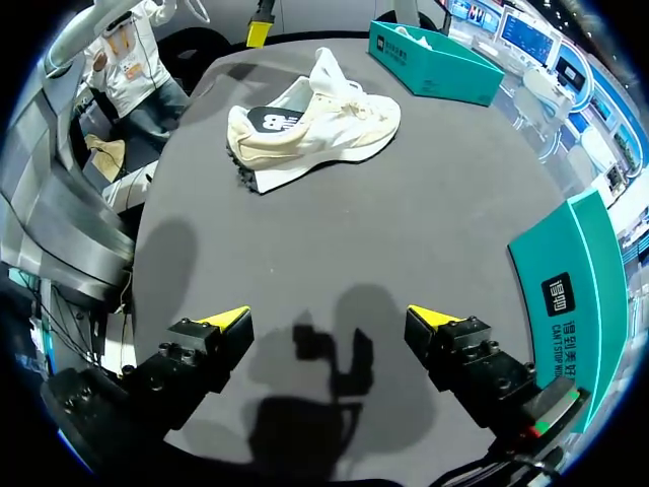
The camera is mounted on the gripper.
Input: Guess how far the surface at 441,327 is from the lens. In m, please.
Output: Approximately 0.075 m.
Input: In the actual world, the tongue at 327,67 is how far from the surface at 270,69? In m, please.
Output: Approximately 0.466 m.
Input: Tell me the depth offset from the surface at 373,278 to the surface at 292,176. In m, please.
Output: 0.051 m farther.
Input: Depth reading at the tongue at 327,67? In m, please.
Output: It's roughly 0.203 m from the lens.
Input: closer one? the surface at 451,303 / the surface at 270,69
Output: That's the surface at 451,303.
